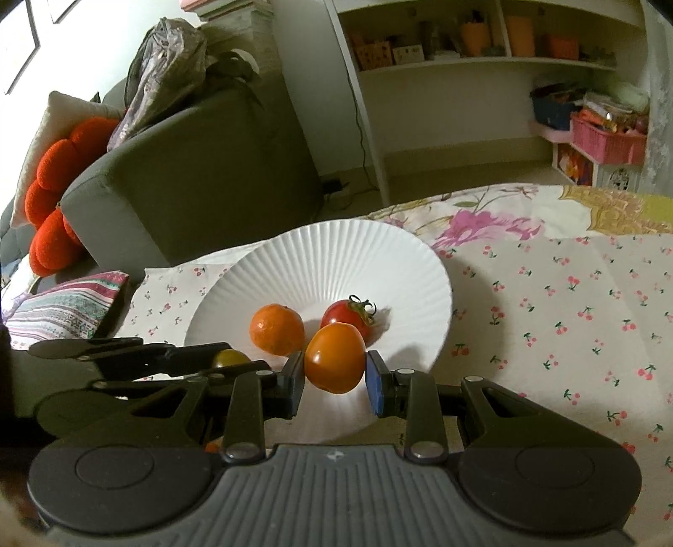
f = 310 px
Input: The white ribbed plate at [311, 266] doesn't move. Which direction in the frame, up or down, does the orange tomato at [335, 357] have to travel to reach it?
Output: Up.
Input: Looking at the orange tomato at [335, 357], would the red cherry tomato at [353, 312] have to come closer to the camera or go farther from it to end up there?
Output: Closer.
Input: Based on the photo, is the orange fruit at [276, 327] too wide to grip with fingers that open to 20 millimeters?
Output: Yep.
